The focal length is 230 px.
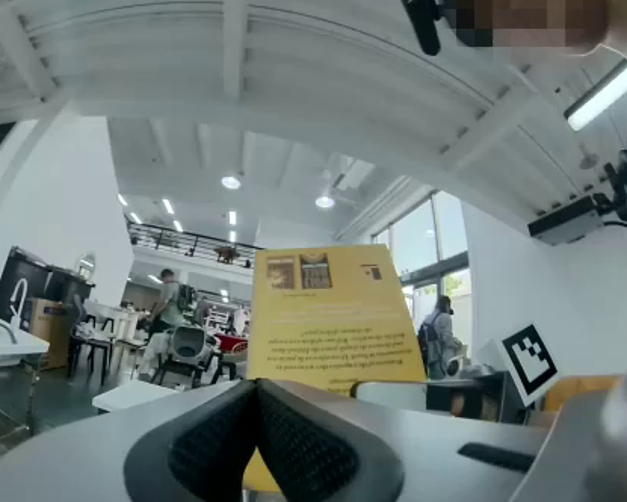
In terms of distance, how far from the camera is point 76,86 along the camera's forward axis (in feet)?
3.92

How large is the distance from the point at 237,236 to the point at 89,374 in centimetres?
535.4

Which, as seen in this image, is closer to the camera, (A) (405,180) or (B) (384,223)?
(A) (405,180)

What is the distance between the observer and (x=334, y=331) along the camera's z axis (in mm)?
200

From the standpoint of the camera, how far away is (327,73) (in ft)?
5.51

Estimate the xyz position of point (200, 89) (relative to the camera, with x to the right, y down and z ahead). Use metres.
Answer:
(-0.873, -1.387, 1.566)

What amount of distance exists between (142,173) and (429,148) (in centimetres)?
671.6

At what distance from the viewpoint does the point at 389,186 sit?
6.18 m

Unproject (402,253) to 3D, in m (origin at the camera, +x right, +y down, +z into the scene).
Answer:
(2.618, 0.050, 6.803)

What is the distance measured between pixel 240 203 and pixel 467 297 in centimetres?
618.5

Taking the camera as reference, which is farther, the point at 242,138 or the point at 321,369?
the point at 242,138

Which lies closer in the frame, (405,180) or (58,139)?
(58,139)

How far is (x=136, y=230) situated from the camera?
17.248 ft

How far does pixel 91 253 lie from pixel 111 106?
2686 millimetres

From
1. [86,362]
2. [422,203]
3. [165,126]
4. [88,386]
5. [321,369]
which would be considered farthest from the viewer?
[422,203]

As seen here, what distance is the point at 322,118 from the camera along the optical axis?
6.218 ft

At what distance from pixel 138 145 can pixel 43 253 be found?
4.20 metres

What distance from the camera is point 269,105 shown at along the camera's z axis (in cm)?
174.6

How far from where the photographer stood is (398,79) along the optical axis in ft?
5.63

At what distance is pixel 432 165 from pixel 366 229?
6.02m

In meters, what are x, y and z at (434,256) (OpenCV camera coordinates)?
(2.988, 0.104, 5.612)

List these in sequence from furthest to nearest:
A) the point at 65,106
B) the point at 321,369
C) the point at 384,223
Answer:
the point at 384,223
the point at 65,106
the point at 321,369

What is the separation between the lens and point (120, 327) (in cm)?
240.9
